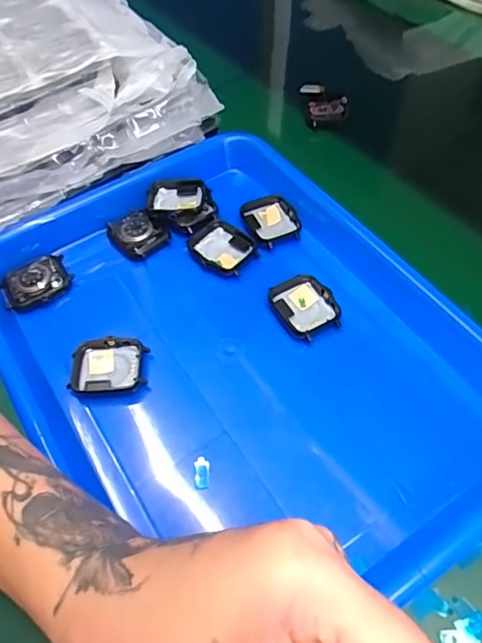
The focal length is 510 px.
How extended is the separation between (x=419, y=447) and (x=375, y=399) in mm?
37

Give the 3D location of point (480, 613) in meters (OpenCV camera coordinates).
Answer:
(0.116, 0.142, 0.249)

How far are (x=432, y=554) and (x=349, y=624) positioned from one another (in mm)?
138

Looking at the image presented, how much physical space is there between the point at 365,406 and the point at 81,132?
0.27m

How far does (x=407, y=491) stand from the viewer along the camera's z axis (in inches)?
11.14

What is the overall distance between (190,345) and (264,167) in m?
0.17

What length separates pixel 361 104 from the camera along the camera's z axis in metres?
1.19

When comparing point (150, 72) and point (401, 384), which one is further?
point (150, 72)

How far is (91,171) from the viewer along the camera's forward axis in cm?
38.5

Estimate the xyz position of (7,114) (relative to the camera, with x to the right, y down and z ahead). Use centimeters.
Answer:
(-15.7, -14.0, 34.6)

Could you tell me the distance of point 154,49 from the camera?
0.38 m

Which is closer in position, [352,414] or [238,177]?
[352,414]

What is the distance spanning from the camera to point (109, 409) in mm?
316

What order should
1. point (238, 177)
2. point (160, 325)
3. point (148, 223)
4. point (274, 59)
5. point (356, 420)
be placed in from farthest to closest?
point (274, 59)
point (238, 177)
point (148, 223)
point (160, 325)
point (356, 420)

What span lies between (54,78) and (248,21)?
577mm

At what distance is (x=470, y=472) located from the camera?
0.28 metres

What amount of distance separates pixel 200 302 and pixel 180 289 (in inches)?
0.78

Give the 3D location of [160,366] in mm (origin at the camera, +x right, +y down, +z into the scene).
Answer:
(-52, 30, 334)

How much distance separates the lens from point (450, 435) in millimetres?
291

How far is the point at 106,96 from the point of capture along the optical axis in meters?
0.36

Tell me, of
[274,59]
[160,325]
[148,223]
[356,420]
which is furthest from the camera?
[274,59]

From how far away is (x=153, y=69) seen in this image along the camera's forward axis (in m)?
0.36

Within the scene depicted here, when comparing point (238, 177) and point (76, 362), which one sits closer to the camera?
point (76, 362)
